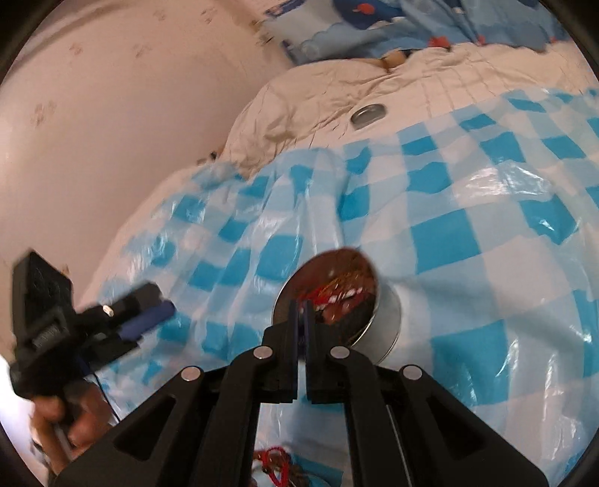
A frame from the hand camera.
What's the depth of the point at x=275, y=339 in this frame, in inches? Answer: 3.7 in.
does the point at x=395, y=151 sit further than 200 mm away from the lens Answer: Yep.
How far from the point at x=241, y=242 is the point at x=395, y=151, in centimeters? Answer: 27.6 cm.
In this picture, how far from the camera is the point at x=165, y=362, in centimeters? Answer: 30.1 cm.
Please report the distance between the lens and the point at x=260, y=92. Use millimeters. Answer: 730 mm.
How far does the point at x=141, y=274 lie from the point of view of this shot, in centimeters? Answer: 35.9 cm.
